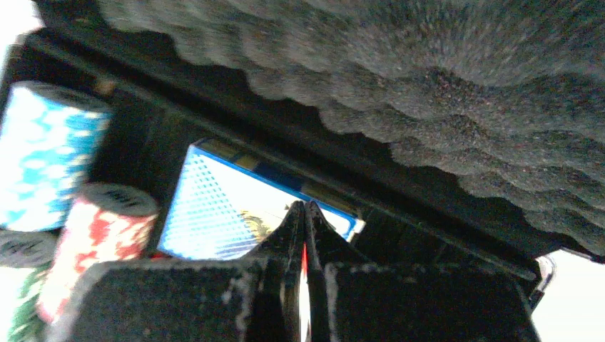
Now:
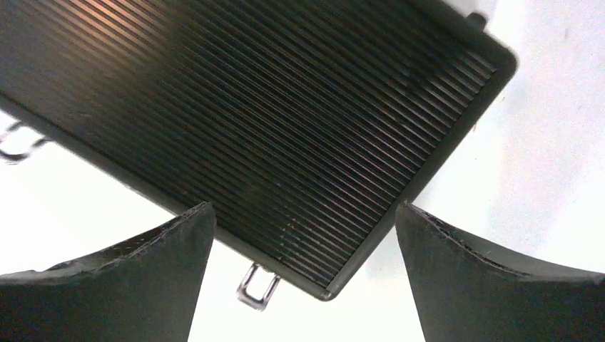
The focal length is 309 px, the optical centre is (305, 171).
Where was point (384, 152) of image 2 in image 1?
out of view
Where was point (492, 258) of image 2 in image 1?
on the gripper
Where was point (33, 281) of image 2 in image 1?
on the gripper
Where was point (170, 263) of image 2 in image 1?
on the gripper
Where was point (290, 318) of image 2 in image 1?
out of view
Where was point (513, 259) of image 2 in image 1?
on the gripper
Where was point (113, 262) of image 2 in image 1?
on the gripper
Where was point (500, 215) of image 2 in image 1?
out of view
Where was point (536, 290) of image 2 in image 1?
on the gripper
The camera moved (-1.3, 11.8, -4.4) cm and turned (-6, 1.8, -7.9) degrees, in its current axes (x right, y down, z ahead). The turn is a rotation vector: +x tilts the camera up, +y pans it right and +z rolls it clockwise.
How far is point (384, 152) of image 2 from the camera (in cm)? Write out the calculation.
Match in image 1: out of view, so can't triangulate
Depth by eye ≈ 19.4 cm
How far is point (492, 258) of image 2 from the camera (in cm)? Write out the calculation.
Match in image 1: it moves with the camera, so can't triangulate
Depth by eye ≈ 7.9 cm
